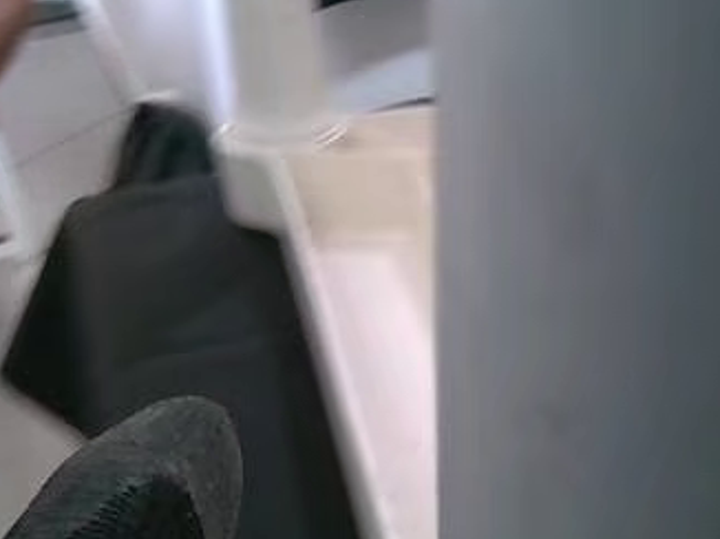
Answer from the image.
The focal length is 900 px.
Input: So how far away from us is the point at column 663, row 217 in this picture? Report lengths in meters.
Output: 0.056 meters
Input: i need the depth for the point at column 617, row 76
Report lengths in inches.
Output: 2.5 inches
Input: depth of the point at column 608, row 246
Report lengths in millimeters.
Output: 67 millimeters
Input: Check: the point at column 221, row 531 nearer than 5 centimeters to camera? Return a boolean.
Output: false
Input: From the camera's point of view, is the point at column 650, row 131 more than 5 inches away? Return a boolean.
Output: false
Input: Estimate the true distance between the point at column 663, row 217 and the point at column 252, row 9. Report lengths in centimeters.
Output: 32.1 centimeters
